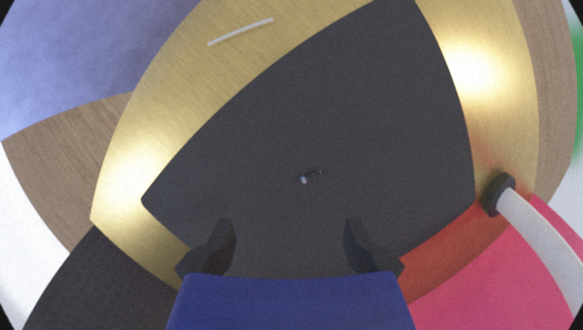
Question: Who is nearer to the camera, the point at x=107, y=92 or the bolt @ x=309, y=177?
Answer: bolt @ x=309, y=177

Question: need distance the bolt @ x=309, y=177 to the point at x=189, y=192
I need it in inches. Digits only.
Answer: 5.5

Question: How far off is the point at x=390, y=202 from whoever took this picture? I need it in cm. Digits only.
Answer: 22.4

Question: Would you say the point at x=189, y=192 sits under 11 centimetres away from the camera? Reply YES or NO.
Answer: NO

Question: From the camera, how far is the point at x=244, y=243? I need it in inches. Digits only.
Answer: 9.8

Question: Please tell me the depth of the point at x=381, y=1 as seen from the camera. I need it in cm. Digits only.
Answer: 12.9

